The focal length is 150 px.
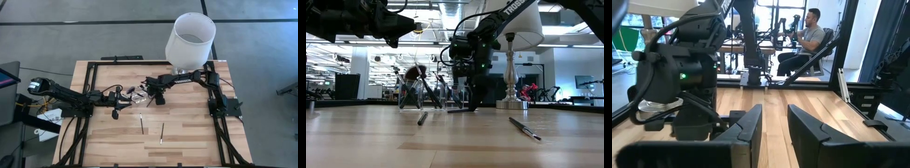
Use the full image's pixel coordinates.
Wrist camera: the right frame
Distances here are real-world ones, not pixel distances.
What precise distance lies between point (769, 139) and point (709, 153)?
1.181ft

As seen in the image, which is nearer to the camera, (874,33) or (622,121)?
(622,121)

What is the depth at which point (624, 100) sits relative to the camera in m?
2.094

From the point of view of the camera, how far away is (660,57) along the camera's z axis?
18.1cm

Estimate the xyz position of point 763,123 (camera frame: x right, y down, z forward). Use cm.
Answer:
(0.6, 10.8, 43.6)

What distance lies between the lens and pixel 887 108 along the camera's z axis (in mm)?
2258

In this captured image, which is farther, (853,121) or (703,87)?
(853,121)

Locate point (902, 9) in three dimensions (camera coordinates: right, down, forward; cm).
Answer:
(184.8, -99.1, 197.3)

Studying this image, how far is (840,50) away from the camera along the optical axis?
618 millimetres

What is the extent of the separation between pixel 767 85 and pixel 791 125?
1.835 feet

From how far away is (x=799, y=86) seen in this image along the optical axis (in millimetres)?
671

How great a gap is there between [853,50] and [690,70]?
3.748 meters

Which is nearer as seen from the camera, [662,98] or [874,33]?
[662,98]

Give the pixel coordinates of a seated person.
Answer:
(810, 34)

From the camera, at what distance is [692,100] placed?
0.659ft

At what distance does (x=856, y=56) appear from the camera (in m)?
3.210

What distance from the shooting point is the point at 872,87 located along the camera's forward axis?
0.677 metres

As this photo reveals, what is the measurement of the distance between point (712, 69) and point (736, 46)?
1673mm
